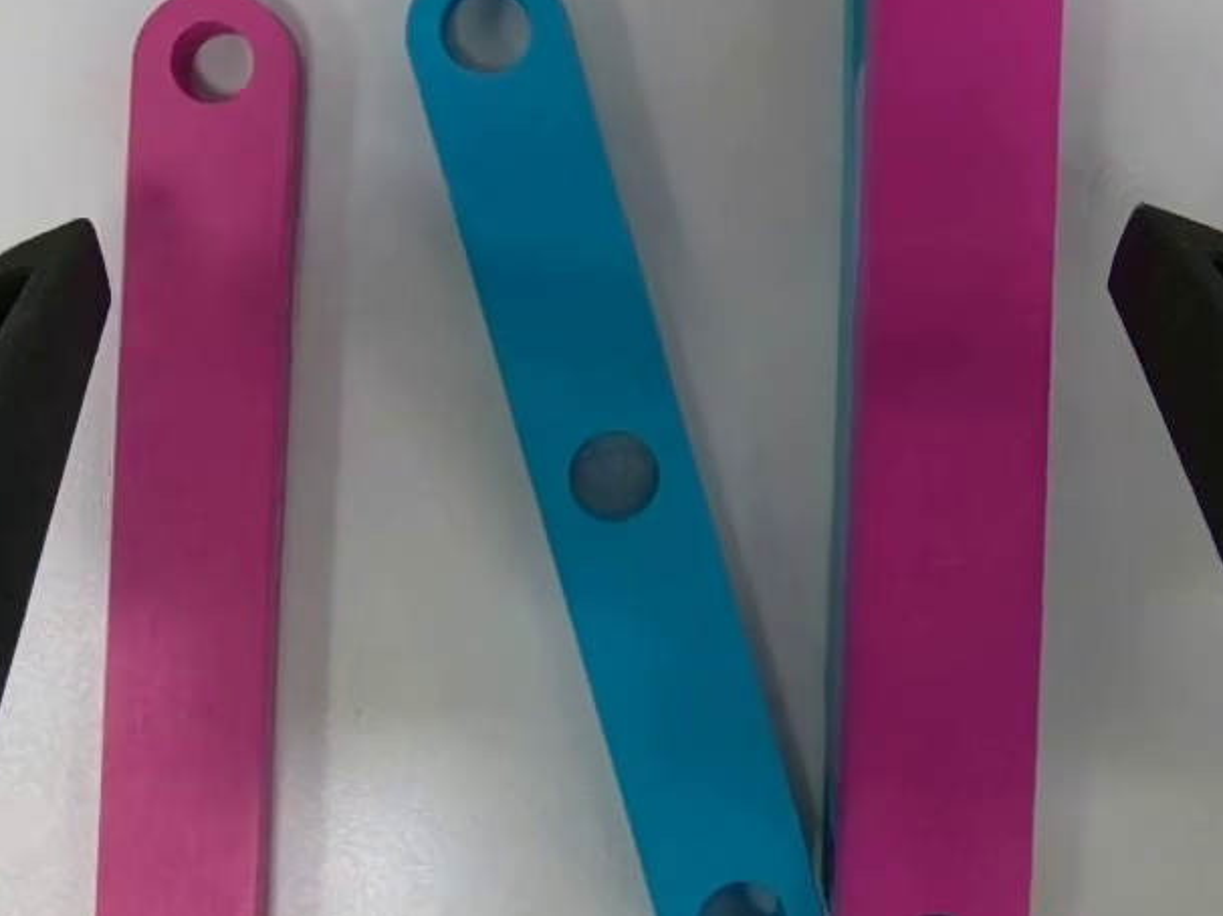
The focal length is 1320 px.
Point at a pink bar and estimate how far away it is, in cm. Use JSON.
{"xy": [216, 144], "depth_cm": 14.3}
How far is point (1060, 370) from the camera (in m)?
0.148
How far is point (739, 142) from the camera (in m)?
0.149
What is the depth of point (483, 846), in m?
0.147
